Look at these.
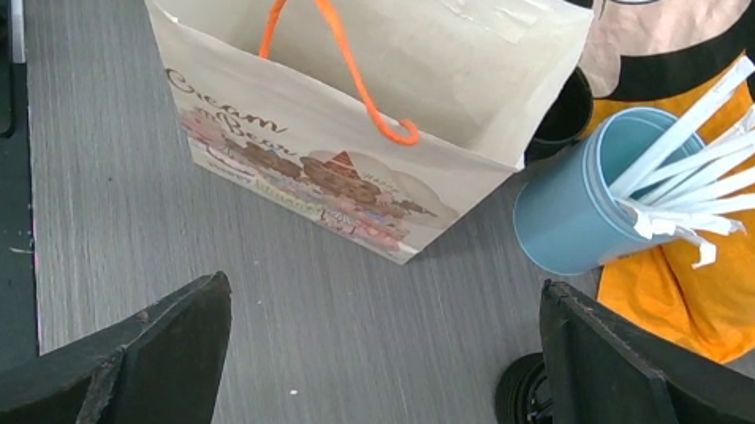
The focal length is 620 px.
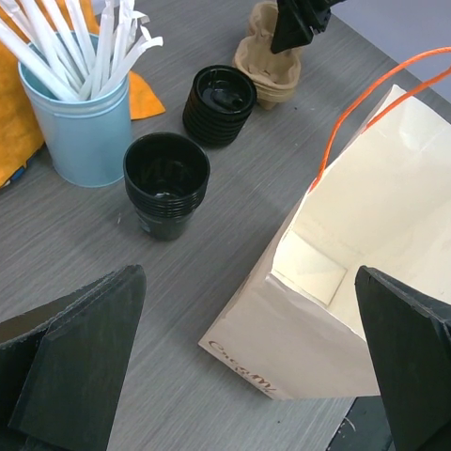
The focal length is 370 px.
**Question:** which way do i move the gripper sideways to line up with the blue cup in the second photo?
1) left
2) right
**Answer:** 1

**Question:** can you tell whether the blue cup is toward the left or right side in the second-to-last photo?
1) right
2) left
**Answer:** 1

